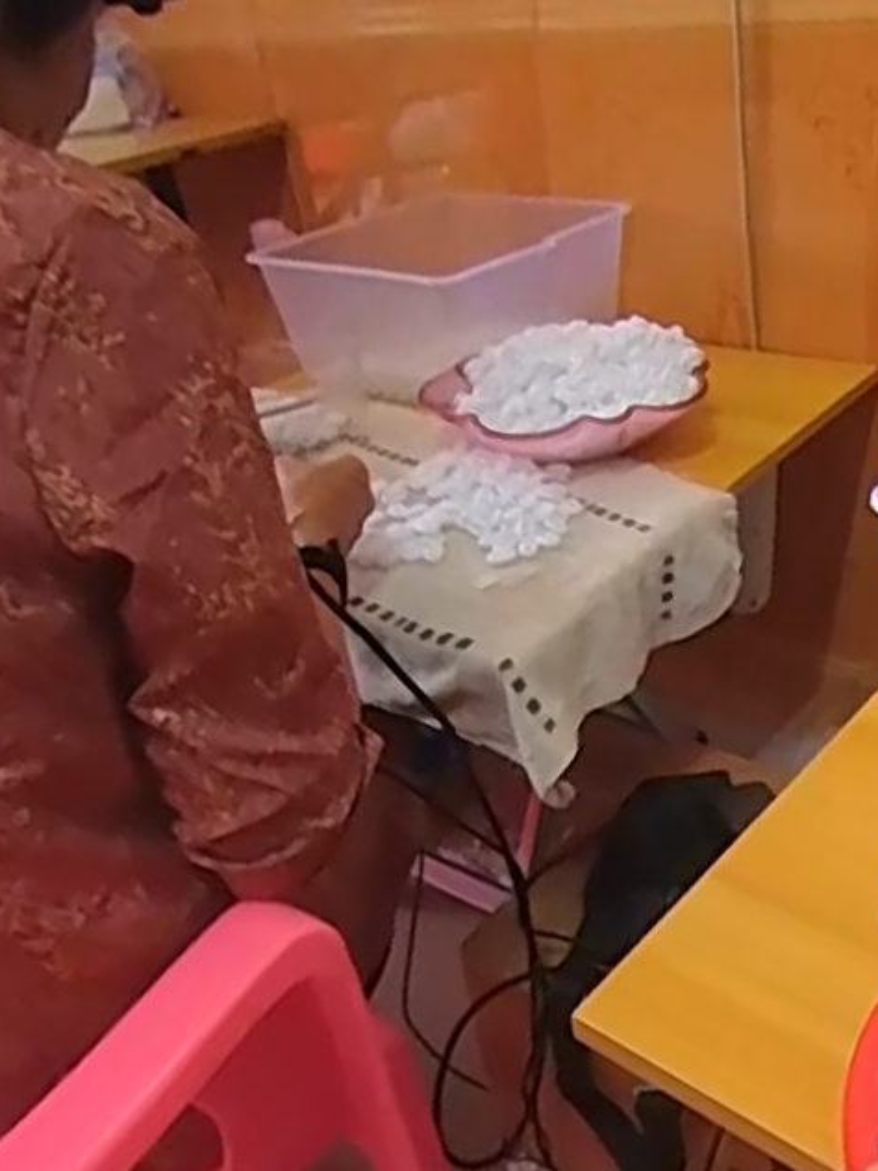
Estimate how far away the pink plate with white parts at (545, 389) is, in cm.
104.9
